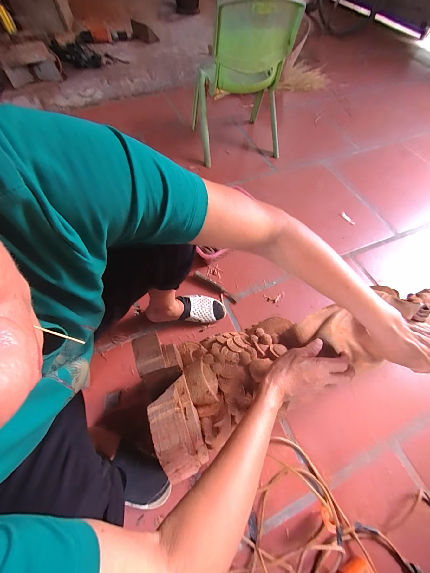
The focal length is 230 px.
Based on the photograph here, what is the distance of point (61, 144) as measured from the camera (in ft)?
0.48

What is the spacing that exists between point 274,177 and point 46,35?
4.834 ft

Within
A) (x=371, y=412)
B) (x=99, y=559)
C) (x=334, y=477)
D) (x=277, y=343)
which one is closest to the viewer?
(x=99, y=559)

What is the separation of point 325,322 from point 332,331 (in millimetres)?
30

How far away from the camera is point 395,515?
0.51 m

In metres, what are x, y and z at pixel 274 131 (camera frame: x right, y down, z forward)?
(0.288, -0.750, 1.112)

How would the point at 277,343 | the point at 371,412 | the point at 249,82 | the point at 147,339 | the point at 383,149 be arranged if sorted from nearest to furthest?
1. the point at 147,339
2. the point at 277,343
3. the point at 371,412
4. the point at 249,82
5. the point at 383,149

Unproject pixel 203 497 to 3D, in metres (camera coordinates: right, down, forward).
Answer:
(-0.012, 0.205, 0.223)

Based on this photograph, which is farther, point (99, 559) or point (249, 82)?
point (249, 82)

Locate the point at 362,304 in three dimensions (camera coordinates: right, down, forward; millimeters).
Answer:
(210, 25, 326)

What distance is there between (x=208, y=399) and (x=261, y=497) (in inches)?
13.51

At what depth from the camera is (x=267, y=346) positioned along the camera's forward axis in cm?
43.5

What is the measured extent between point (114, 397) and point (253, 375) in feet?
1.31

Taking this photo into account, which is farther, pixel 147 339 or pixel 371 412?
pixel 371 412

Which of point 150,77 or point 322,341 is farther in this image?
point 150,77

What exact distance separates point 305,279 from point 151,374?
27.9cm

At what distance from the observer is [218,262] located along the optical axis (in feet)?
2.73

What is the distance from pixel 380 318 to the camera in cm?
32.5

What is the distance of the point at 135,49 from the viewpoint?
1.37 metres

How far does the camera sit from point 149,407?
338 mm

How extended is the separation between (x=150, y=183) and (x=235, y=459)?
29.4cm

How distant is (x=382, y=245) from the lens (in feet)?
2.99

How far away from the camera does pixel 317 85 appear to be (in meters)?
1.51
